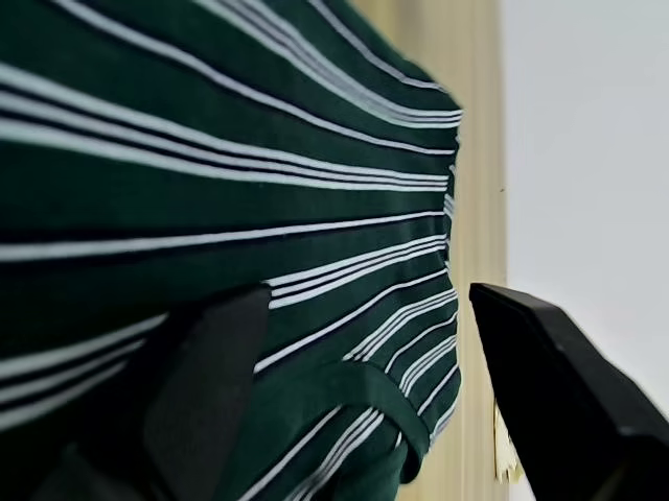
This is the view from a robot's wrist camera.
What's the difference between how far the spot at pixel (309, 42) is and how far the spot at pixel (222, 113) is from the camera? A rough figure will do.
roughly 41 millimetres

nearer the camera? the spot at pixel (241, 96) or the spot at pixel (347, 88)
the spot at pixel (241, 96)

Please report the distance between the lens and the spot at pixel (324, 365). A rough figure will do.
roughly 158 millimetres

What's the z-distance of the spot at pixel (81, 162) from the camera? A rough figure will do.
roughly 84 millimetres

